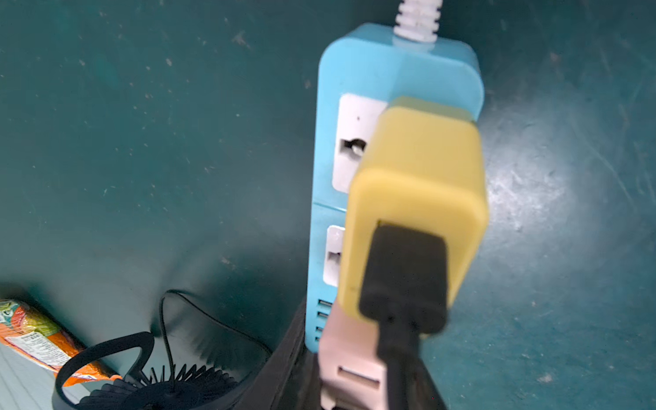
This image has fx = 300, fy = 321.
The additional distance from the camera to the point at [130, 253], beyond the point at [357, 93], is 16.1 centimeters.
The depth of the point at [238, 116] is 15.1 centimeters.
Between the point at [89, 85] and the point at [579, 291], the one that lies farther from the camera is the point at [89, 85].
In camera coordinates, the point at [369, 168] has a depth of 6.4 centimeters.
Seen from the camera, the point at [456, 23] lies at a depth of 10.0 centimeters.
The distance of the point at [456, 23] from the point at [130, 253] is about 26.6 centimeters.
